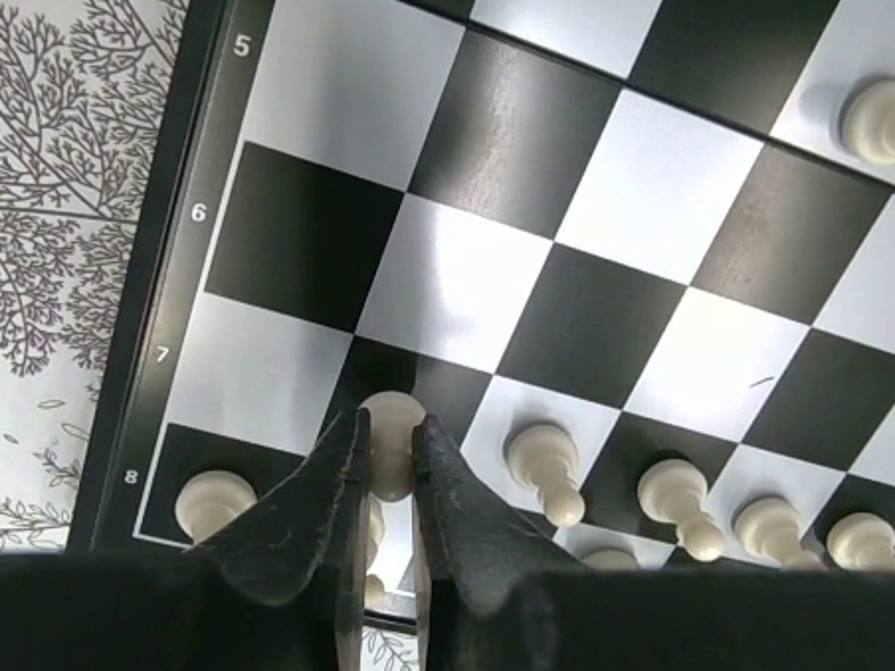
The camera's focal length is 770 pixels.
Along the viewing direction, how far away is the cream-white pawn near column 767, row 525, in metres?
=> 0.185 m
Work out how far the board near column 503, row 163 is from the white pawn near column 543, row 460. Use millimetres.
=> 65 mm
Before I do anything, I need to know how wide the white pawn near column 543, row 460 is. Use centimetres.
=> 1.3 cm
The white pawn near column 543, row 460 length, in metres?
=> 0.024 m
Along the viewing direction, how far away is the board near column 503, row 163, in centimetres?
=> 14.7 cm
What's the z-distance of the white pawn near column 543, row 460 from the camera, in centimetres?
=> 16.8 cm
